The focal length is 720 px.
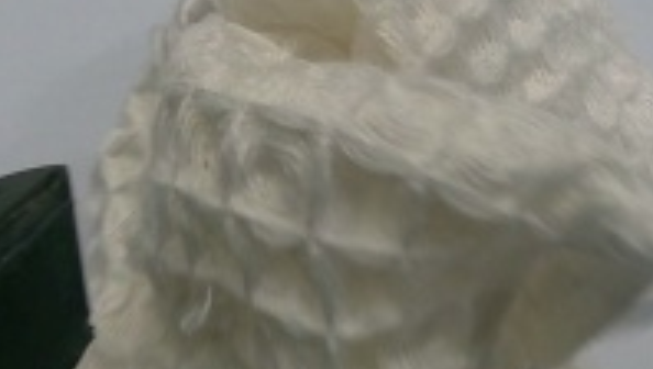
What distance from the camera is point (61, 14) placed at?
7.81 inches

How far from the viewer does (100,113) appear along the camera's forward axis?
0.185 meters

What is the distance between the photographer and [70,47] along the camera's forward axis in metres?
0.194

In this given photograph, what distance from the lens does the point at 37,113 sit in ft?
0.609

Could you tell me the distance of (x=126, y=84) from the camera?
18.8 cm

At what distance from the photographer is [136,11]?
198 millimetres

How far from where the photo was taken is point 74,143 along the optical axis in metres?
0.181

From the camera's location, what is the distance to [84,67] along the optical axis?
191 millimetres

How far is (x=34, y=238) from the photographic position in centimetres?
8.2
